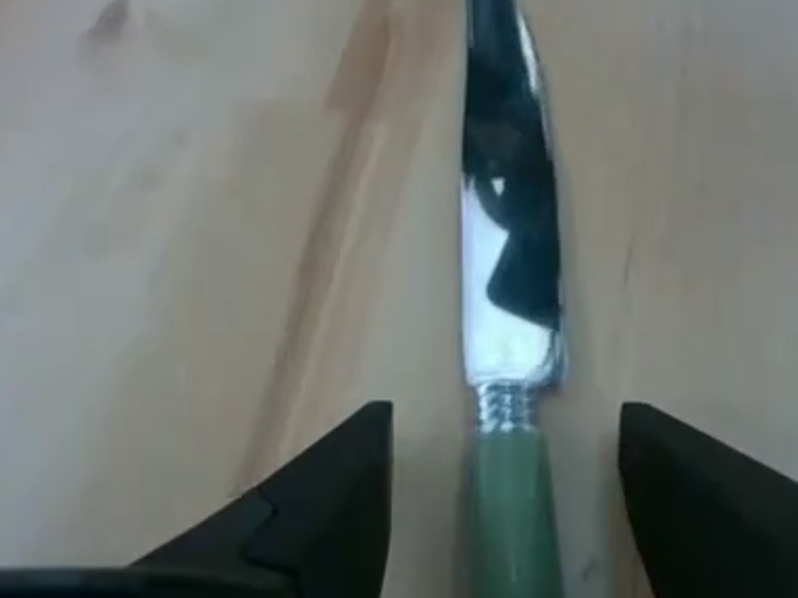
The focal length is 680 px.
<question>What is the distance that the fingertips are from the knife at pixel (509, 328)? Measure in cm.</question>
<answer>The fingertips are 1.8 cm from the knife at pixel (509, 328).</answer>
